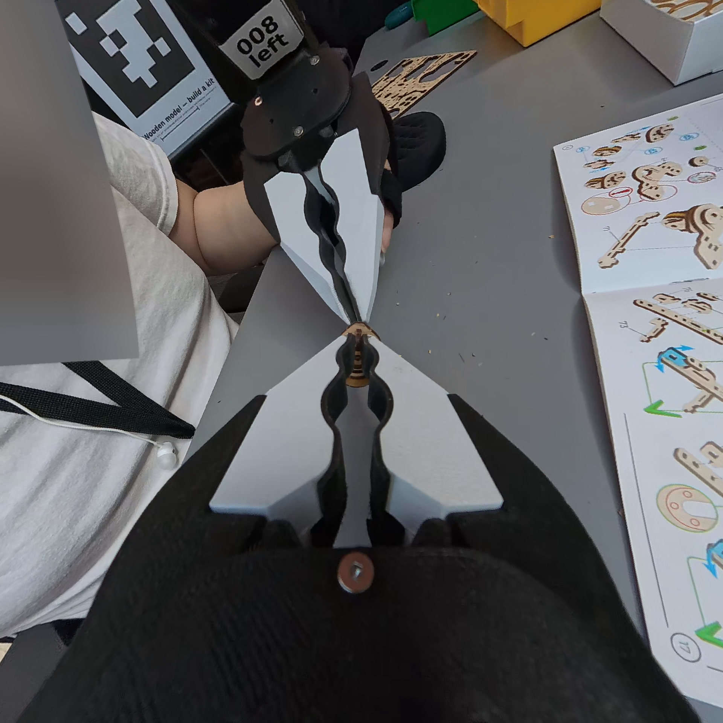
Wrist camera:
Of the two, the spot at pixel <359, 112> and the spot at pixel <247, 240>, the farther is the spot at pixel <247, 240>.
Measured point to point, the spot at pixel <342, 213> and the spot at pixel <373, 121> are 5.0 centimetres apart.
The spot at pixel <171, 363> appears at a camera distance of 25.2 centimetres.
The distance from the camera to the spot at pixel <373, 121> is 15.9 centimetres.
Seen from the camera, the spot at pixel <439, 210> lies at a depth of 25.5 centimetres.
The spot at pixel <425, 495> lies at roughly 6.6 centimetres from the camera.
